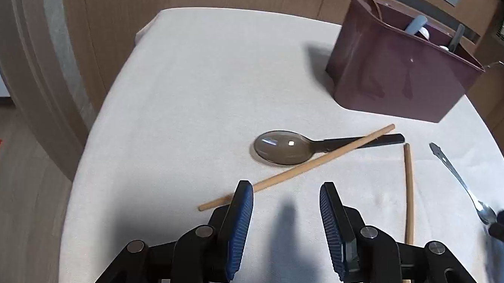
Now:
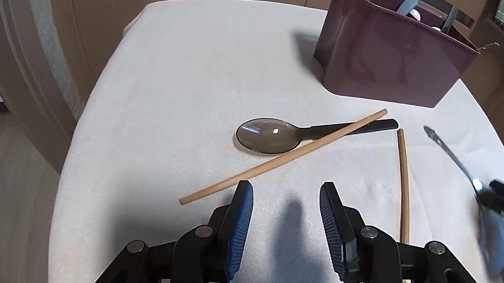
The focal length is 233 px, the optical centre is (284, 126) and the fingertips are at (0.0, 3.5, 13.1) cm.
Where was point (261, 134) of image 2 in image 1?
[278, 146]
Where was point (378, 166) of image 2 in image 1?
[386, 179]
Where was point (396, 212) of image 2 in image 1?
[401, 222]
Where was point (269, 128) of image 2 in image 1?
[285, 140]
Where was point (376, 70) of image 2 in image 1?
[385, 86]
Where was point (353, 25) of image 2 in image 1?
[366, 42]
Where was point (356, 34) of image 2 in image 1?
[368, 52]
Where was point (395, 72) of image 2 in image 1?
[403, 88]
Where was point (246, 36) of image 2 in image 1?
[261, 48]
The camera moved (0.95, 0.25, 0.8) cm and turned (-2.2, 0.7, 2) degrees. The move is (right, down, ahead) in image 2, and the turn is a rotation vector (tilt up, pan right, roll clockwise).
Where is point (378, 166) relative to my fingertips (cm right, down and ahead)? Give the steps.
In image 1: (386, 179)
Lens distortion: too large to triangulate
Depth by eye ≈ 19.1 cm
Right of the camera ≈ 8.2 cm
Down from the camera ≈ 3.5 cm
From the fingertips = (right, down, depth) − fingertips = (8.2, 3.5, 19.1) − (0.0, 3.5, 13.1) = (8.2, 0.0, 6.0) cm
Between the fingers? no
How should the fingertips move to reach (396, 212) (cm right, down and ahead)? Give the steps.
In image 1: (401, 222)
Lens distortion: too large to triangulate
Depth by eye ≈ 16.5 cm
Right of the camera ≈ 9.0 cm
Down from the camera ≈ 7.0 cm
From the fingertips = (right, down, depth) − fingertips = (9.0, 7.0, 16.5) − (0.0, 3.5, 13.1) = (9.0, 3.5, 3.4) cm
Between the fingers? no
